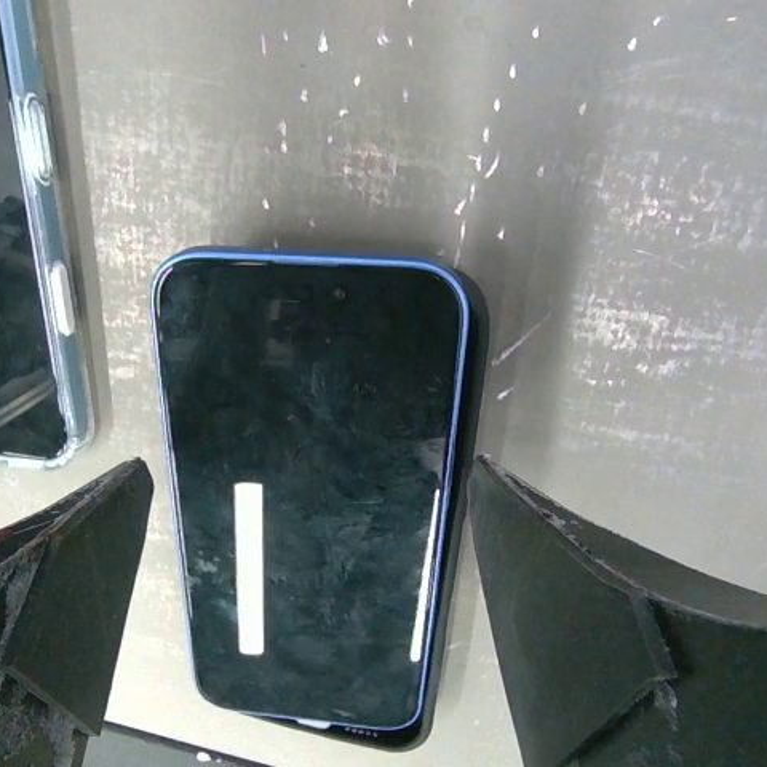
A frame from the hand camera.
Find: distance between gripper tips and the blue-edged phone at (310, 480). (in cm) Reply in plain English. Measured from the fingertips, the blue-edged phone at (310, 480) is 0.2 centimeters away.
